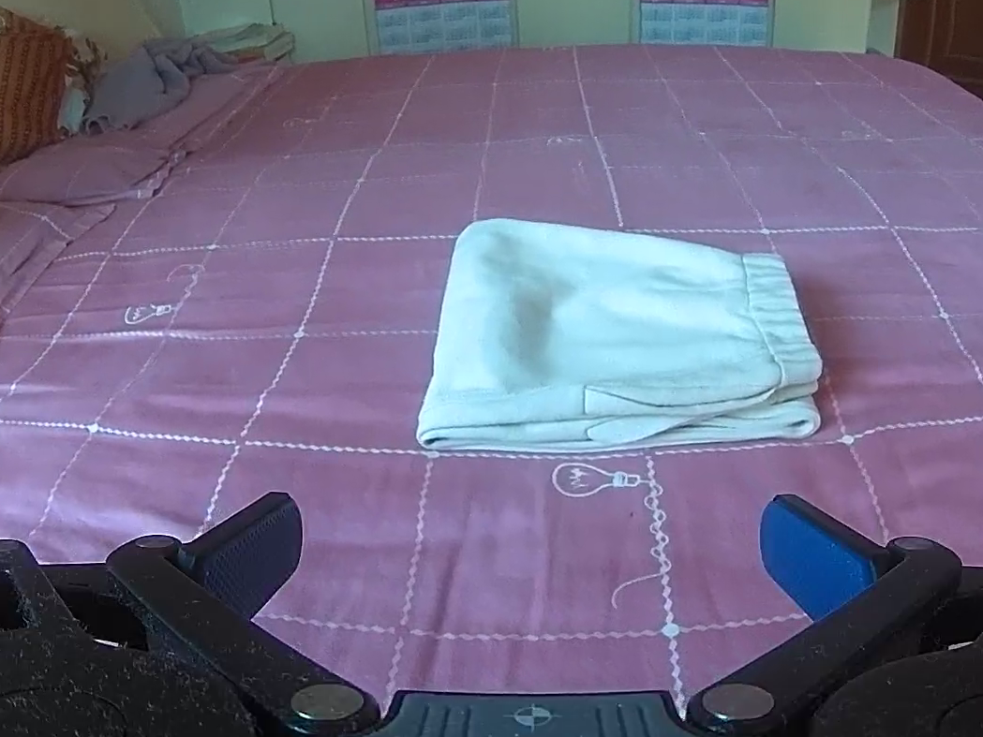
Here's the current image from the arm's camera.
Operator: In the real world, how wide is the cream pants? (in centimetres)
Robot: 29.2
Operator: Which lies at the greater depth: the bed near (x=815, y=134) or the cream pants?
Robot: bed
